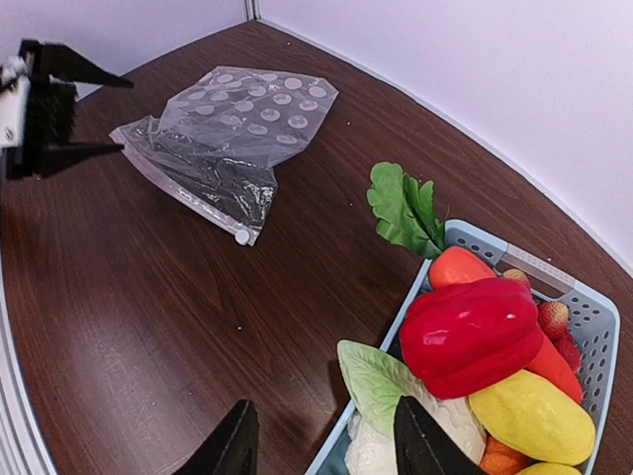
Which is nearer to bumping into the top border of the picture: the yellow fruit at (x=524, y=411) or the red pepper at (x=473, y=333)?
the red pepper
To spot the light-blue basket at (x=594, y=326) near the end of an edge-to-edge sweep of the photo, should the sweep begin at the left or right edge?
left
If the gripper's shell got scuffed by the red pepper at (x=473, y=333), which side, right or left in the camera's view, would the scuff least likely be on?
left
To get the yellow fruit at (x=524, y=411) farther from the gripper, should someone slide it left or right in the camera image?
right
